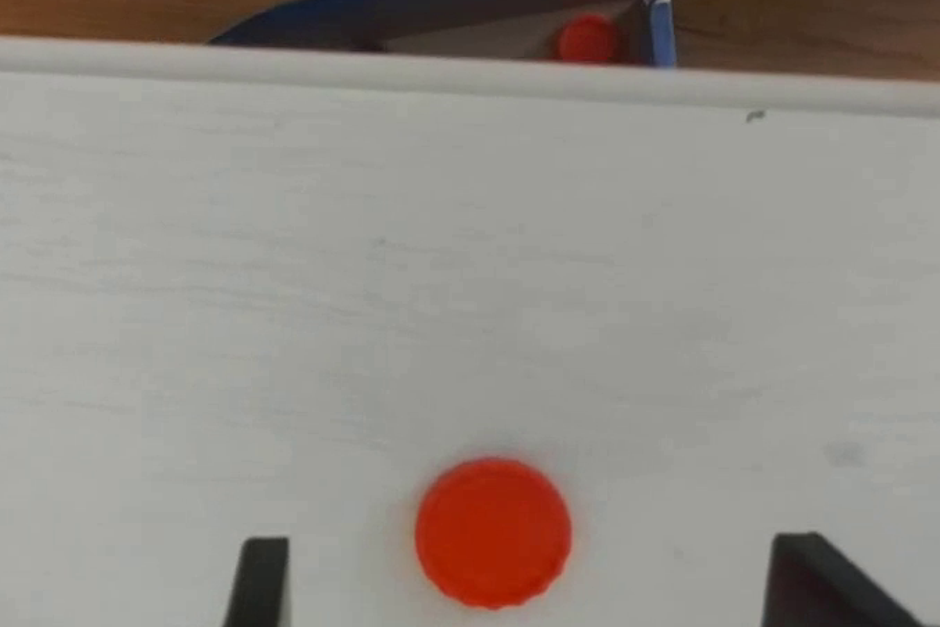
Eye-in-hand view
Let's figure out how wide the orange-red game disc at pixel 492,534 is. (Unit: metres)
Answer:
The orange-red game disc at pixel 492,534: about 0.033 m.
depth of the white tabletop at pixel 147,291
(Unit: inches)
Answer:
Depth: 8.1 in.
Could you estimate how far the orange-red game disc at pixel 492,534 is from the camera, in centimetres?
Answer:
That's 20.9 cm.
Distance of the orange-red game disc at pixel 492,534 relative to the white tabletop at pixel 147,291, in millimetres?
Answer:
Just about 86 mm.
